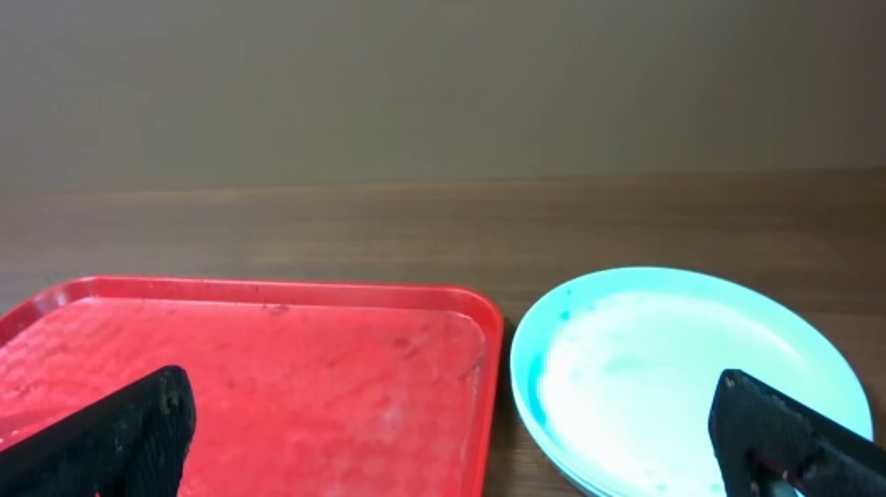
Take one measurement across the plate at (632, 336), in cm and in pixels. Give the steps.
True size ~ 18.0 cm
Edges: (512, 382), (858, 382)
Size in the image = 858 - 512 = 346 px
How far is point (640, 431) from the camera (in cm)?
28.7
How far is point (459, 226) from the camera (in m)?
0.512
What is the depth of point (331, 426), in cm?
30.9
